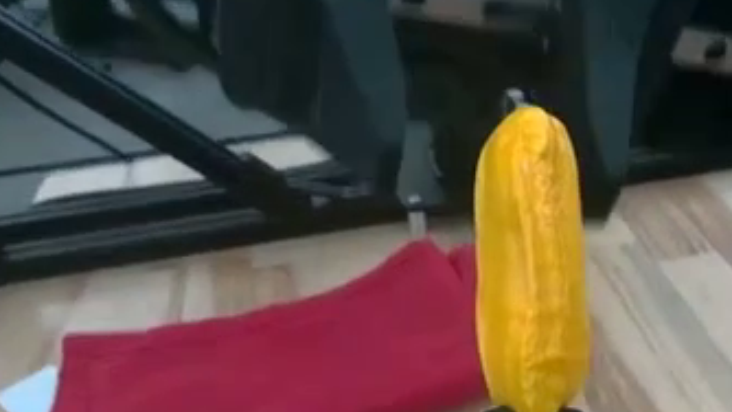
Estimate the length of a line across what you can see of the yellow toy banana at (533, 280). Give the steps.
Actual size ~ 1.6 cm
Opposite edges: (475, 282), (585, 280)
Apparent size = sqrt((585 - 475)**2 + (282 - 280)**2) = 110 px
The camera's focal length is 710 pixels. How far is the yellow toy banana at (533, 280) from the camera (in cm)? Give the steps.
Distance from the camera = focal length * actual size / apparent size = 710 * 1.6 / 110 = 10.3 cm
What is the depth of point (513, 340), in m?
0.10
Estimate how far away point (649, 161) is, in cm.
54.9
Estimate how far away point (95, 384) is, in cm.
37.2
